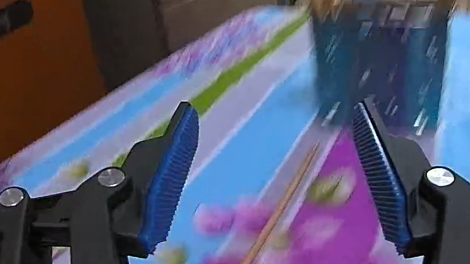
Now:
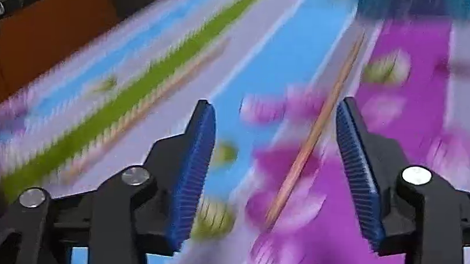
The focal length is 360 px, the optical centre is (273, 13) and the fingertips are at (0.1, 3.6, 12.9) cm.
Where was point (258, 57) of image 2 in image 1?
[216, 159]
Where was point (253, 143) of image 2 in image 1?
[201, 252]
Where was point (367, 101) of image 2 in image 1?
[306, 221]
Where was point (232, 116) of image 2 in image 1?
[186, 220]
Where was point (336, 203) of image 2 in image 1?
out of view
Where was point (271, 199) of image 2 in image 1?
out of view
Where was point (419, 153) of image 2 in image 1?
out of view
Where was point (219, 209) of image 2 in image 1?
out of view
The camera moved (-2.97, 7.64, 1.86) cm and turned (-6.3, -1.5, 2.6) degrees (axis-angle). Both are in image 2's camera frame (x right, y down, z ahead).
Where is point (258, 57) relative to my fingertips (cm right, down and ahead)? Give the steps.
In image 1: (216, 159)
Lens distortion: too large to triangulate
Depth ≈ 36.1 cm
Right of the camera = (x − centre x) × depth / focal length = (258 − 273) × 36.1 / 360 = -1.5 cm
Down from the camera = (y − centre y) × depth / focal length = (57 − 13) × 36.1 / 360 = 4.4 cm
From the fingertips = (right, down, depth) − fingertips = (-1.5, 4.4, 36.1) − (0.1, 3.6, 12.9) = (-1.6, 0.8, 23.2) cm
Between the fingers? no
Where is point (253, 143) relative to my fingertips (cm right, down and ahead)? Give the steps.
In image 1: (201, 252)
Lens distortion: too large to triangulate
Depth ≈ 24.6 cm
Right of the camera ≈ -1.4 cm
Down from the camera ≈ 9.4 cm
From the fingertips = (right, down, depth) − fingertips = (-1.4, 9.4, 24.6) − (0.1, 3.6, 12.9) = (-1.5, 5.8, 11.7) cm
Between the fingers? no
